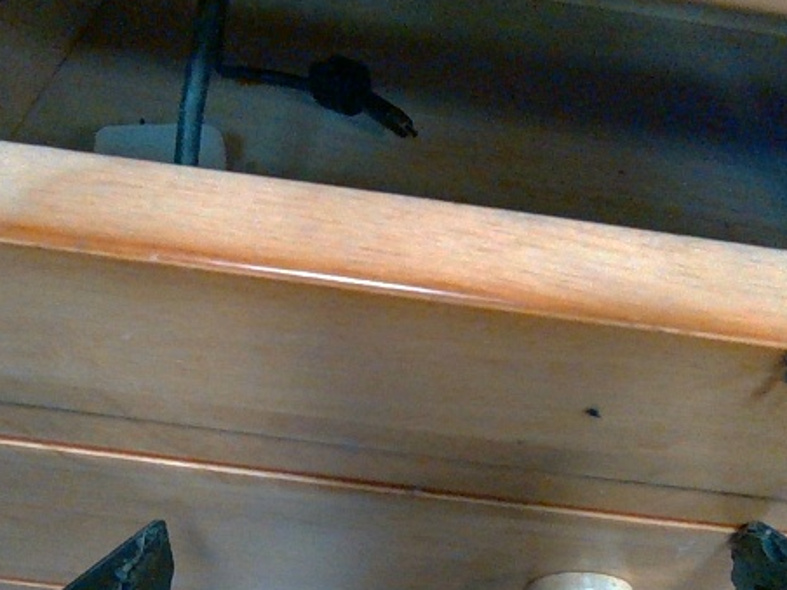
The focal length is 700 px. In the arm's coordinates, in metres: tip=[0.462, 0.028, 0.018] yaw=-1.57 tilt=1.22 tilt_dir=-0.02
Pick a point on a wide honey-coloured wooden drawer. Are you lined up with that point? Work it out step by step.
Wide honey-coloured wooden drawer: pixel (354, 305)
Spot straight below the gripper: (441, 538)
Gap right in the image ~ -0.014 m
Gap up in the image ~ 0.001 m
Image right, in the arm's axes = (cos(yaw), sin(yaw)) = (cos(-1.57), sin(-1.57)) = (0.001, -1.000)
Image up, in the arm's axes = (-sin(yaw), cos(yaw)) = (1.000, 0.001)
Move = gap right * image right + gap up * image up = -0.014 * (0.001, -1.000) + 0.001 * (1.000, 0.001) = (0.001, 0.014) m
Target = tip + move = (0.462, 0.028) + (0.001, 0.014) = (0.463, 0.042) m
Length of the move = sqrt(0.001**2 + 0.014**2) = 0.014 m
Lined up (within 0.02 m)? 0.014 < 0.02, so yes
